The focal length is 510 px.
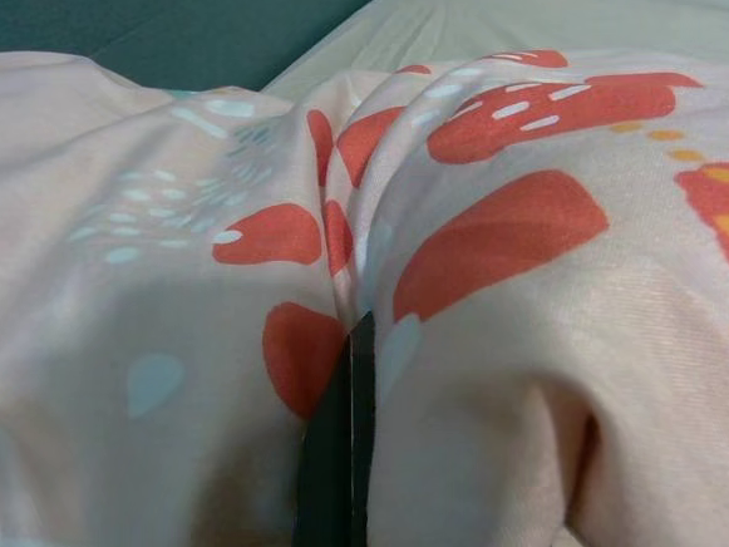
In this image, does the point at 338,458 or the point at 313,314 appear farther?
the point at 313,314

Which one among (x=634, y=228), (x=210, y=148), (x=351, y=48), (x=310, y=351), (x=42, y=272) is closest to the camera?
(x=634, y=228)

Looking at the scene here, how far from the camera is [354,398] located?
0.077 metres

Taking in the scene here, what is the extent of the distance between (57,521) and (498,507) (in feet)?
0.216

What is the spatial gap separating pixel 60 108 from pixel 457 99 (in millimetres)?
132

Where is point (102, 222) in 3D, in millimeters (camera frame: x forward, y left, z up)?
(122, 64, 12)

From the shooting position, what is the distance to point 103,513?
75 mm

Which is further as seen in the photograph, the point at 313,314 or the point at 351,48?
the point at 351,48

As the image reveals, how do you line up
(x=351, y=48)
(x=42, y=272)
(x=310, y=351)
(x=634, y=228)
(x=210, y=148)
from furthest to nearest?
1. (x=351, y=48)
2. (x=210, y=148)
3. (x=42, y=272)
4. (x=310, y=351)
5. (x=634, y=228)

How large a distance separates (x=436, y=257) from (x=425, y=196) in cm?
2.5

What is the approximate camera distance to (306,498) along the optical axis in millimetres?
67

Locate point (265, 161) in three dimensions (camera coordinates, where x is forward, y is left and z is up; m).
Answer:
(0.136, 0.027, 0.030)

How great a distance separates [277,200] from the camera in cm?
11.6

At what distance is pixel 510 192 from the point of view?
0.068 meters

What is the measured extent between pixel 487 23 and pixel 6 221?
64.2 cm

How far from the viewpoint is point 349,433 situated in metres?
0.073

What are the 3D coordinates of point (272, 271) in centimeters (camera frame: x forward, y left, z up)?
(9.8, 1.8, 0.0)

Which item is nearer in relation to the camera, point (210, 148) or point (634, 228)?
point (634, 228)

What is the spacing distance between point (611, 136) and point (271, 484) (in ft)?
0.232

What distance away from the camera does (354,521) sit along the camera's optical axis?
65mm

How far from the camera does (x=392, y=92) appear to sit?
14.0 centimetres

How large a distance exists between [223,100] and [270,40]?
0.401m

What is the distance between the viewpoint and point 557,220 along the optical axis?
0.061m
